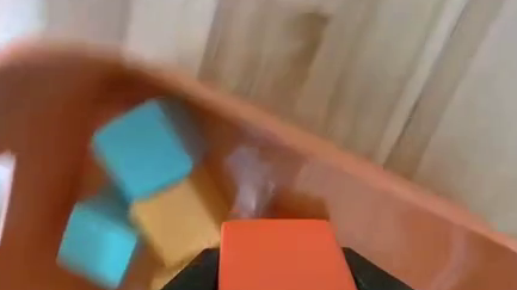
Does the teal block located at [98, 246] measure less than 1 centimetre from side to side? (Y/N)
Answer: N
